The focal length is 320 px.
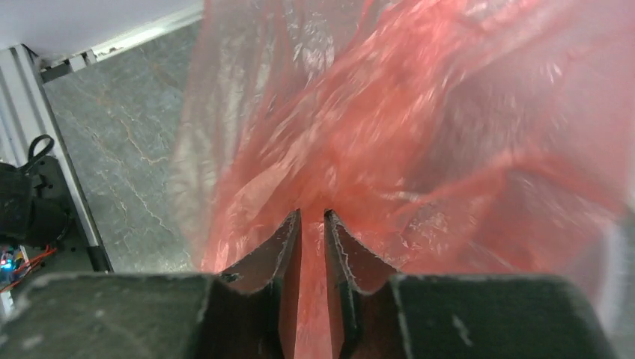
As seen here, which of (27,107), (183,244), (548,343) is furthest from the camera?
(27,107)

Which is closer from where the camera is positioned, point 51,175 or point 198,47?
point 51,175

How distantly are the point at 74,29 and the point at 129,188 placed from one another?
30.3 cm

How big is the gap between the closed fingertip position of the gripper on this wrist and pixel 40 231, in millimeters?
423

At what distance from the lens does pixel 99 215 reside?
1.482 feet

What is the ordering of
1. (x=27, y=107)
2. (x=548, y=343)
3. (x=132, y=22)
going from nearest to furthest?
1. (x=548, y=343)
2. (x=27, y=107)
3. (x=132, y=22)

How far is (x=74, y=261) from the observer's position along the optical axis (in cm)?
42.7

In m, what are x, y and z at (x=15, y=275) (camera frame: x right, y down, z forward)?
(-0.392, 0.124, 0.419)

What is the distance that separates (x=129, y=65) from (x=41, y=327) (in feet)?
1.956

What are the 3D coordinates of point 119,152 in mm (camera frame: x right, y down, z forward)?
(-292, -41, 478)

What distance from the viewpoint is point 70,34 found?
536 millimetres

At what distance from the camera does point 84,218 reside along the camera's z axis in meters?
0.448

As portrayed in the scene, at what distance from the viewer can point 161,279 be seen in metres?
0.033

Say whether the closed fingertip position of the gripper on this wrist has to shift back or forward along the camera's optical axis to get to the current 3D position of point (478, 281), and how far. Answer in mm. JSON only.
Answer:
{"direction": "back", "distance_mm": 117}

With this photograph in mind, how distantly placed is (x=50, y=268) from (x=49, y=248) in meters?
0.027

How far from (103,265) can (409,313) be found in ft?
1.668

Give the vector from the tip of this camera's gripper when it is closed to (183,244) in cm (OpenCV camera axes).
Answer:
(-18.1, 7.1, 29.5)

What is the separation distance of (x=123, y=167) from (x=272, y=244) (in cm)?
46.0

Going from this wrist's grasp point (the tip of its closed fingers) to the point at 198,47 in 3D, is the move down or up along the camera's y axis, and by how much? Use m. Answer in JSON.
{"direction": "up", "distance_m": 0.235}

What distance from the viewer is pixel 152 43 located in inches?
20.94

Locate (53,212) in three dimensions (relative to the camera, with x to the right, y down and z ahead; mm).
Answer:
(-338, 42, 414)

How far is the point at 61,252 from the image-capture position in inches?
16.90

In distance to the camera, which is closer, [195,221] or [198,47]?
[195,221]

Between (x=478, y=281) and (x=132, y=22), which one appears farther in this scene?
(x=132, y=22)

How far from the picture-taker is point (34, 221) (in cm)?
38.5

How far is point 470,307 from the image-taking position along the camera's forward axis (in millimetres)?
31

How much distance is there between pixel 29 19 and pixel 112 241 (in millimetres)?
376
